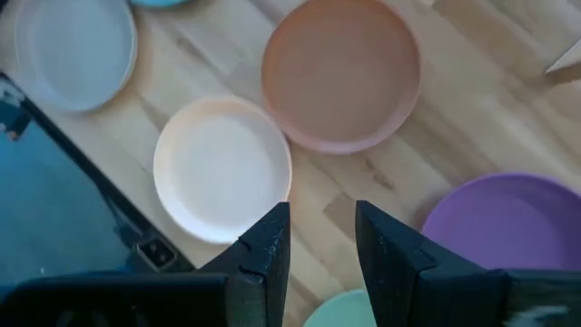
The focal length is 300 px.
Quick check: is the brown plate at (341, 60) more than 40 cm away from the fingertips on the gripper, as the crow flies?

no

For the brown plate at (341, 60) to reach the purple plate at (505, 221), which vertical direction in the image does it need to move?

down

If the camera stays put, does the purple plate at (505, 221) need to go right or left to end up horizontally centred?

left

